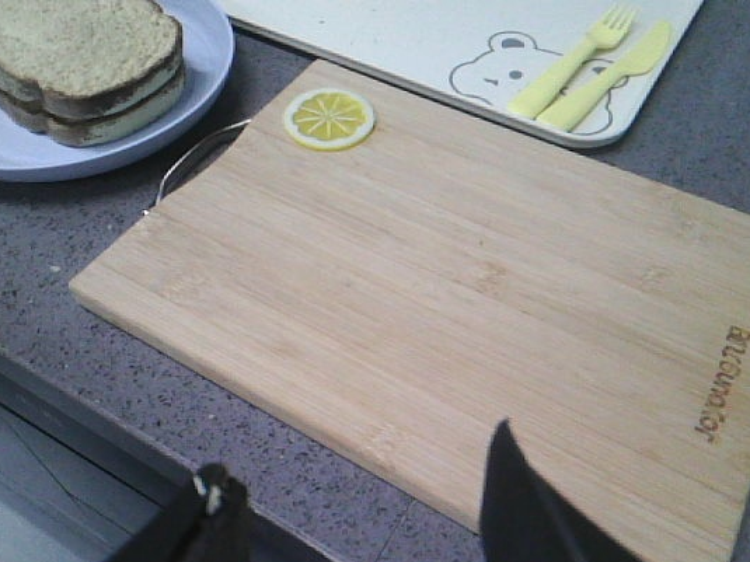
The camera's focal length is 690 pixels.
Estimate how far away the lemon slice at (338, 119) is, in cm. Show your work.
Actual size ≈ 5.7 cm
Edges: (283, 119), (375, 119)
Size in pixels = 375 − 283 = 92 px
Distance = focal length × actual size ÷ size in pixels = 690 × 5.7 ÷ 92 = 42.8 cm
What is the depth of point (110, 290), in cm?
35.8
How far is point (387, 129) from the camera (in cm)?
43.2
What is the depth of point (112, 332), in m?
0.36
